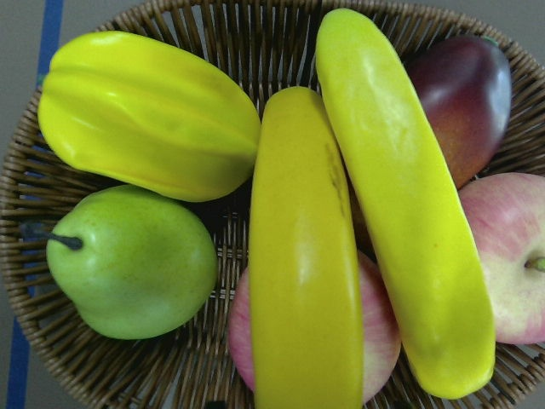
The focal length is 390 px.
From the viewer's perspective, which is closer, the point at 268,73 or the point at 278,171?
the point at 278,171

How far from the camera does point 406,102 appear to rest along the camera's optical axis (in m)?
0.149

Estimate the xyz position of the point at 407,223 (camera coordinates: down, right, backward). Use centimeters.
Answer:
(0.8, 5.0, -14.5)

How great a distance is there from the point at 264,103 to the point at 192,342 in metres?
0.149

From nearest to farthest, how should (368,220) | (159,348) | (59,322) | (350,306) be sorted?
(350,306), (368,220), (59,322), (159,348)

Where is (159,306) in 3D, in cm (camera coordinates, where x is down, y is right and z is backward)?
(4.4, -4.8, -16.7)

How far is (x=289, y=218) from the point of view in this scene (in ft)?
0.463

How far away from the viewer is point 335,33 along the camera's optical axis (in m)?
0.165

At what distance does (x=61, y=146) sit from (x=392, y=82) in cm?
13.3

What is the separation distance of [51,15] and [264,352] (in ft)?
0.730

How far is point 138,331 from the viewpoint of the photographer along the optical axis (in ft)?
0.566

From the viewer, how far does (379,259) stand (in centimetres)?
15.7

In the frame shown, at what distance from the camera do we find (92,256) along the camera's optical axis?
0.148 m

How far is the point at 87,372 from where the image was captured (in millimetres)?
195

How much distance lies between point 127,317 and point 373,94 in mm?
135

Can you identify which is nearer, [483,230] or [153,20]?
[483,230]

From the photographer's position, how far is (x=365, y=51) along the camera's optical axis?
0.511 feet

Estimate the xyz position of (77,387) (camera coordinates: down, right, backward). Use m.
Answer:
(0.089, -0.095, -0.189)

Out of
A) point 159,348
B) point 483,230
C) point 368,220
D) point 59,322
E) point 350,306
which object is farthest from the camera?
point 159,348

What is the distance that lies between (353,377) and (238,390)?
104 millimetres

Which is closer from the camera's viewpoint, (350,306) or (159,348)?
(350,306)

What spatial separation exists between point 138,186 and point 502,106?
179mm

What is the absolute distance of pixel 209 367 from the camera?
22.1 cm
